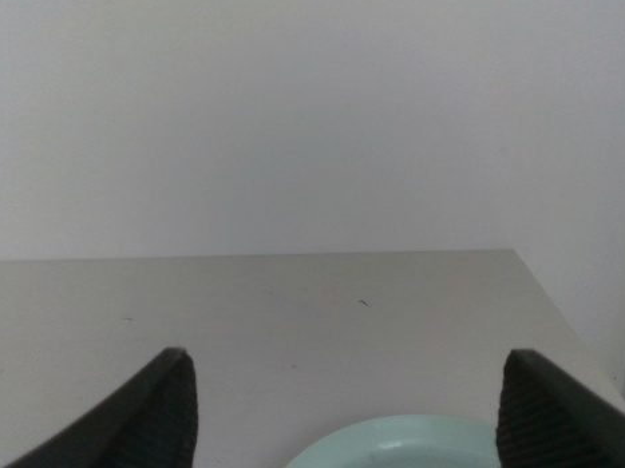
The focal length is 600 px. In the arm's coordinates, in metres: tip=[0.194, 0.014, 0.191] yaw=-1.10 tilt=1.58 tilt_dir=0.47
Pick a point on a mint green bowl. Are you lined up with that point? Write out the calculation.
Mint green bowl: at (427, 445)
Where the gripper would land if lowered vertically: below the image
Offset right in the image ≈ 0.053 m
Offset up in the image ≈ 0.199 m
Image right, in the arm's axes = (cos(yaw), sin(yaw)) = (cos(-1.10), sin(-1.10)) = (0.454, -0.891)
Image up, in the arm's axes = (-sin(yaw), cos(yaw)) = (0.891, 0.454)
Move = offset right × image right + offset up × image up = 0.053 × (0.454, -0.891) + 0.199 × (0.891, 0.454) = (0.201, 0.043) m
Target = tip + move = (0.194, 0.014) + (0.201, 0.043) = (0.395, 0.057) m
Length of the move = √(0.201² + 0.043²) = 0.206 m
Lined up (within 0.02 m)? 0.206 ≥ 0.02, so no
